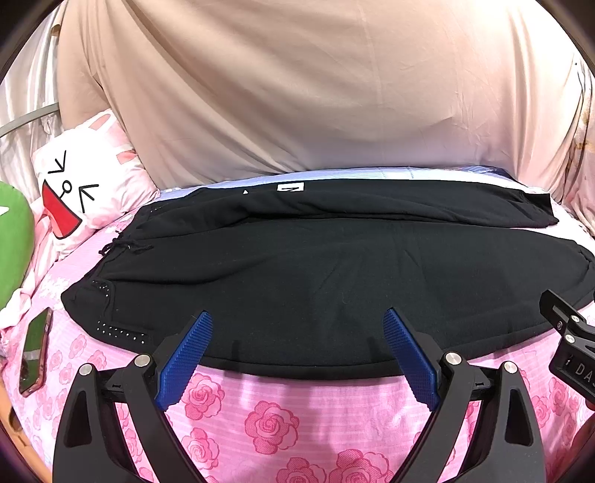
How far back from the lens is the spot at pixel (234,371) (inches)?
5.7 in
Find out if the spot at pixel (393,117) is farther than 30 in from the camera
no
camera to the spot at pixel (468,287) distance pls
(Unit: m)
0.156 m
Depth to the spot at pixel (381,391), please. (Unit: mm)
120 mm
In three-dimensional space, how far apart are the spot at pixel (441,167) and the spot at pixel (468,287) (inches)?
15.9 in
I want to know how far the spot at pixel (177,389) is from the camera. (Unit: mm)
67 mm
